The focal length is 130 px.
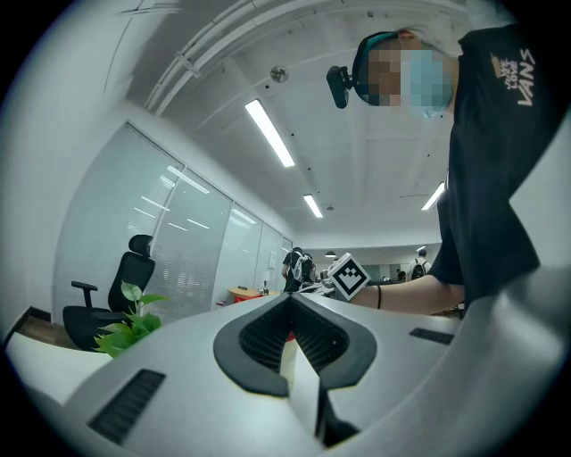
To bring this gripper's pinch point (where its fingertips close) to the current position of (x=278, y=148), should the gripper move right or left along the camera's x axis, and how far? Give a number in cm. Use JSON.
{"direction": "left", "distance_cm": 13.0}

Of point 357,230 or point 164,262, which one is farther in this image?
point 357,230

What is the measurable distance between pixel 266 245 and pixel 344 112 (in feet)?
11.248

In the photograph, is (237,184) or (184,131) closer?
(184,131)

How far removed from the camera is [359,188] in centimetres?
372.4

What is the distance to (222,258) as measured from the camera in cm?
226.9

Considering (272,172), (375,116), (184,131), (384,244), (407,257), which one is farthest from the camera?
(407,257)

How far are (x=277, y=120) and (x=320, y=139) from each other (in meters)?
0.994

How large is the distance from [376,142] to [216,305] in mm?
4497

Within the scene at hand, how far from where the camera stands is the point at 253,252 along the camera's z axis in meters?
3.061

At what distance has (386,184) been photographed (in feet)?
11.004

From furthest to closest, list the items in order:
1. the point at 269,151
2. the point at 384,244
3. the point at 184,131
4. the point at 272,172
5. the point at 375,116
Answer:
the point at 384,244
the point at 272,172
the point at 269,151
the point at 375,116
the point at 184,131

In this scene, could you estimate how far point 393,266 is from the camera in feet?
16.593

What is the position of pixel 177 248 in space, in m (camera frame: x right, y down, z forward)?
(-1.525, 0.306, 1.583)

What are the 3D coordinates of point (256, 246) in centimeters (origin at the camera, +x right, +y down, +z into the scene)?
(-72.3, 47.9, 316.3)

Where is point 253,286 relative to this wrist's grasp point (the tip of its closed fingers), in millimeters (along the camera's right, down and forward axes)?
(-767, 1339, 2808)

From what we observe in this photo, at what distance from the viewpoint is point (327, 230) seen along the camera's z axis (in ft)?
16.838

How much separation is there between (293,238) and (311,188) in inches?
81.23

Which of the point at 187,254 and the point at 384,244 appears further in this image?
the point at 384,244

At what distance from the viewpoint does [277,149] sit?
6.316ft

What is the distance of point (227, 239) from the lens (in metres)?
2.397

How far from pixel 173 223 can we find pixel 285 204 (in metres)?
3.532

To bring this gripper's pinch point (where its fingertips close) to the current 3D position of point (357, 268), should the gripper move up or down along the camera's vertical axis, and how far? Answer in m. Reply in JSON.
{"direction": "down", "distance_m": 0.028}

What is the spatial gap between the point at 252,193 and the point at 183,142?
184.7cm

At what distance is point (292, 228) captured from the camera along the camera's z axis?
514.3 centimetres

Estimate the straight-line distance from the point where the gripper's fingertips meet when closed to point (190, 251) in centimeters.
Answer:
221.3

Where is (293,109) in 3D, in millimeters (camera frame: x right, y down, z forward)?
(116, -2142, 1996)
